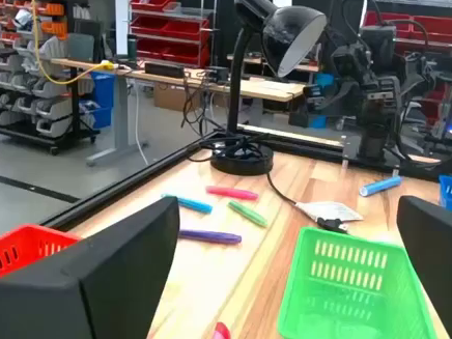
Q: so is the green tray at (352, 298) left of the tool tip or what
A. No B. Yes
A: A.
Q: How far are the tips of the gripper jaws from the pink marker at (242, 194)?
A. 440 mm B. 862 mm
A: A.
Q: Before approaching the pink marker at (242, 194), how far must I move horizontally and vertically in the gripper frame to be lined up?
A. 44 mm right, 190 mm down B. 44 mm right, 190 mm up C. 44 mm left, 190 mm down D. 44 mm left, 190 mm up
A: C.
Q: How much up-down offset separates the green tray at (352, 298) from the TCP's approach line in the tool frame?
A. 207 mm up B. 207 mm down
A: B.
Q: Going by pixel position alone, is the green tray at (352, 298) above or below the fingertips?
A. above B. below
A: B.
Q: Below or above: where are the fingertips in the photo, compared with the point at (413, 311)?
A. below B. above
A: B.
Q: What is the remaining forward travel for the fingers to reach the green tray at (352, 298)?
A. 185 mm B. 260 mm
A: A.
